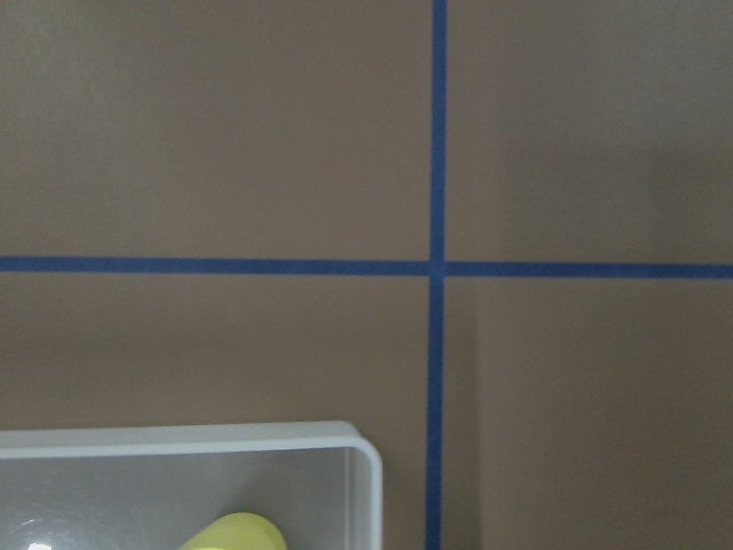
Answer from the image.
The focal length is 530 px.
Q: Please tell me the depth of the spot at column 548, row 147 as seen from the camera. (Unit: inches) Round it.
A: around 15 in
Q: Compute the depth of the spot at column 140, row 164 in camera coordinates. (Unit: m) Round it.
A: around 0.36 m
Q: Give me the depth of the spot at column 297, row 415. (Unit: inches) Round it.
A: around 14 in
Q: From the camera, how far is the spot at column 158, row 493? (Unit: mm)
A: around 348 mm
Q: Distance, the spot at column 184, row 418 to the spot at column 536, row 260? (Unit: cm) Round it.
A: around 26 cm
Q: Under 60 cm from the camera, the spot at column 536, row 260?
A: yes
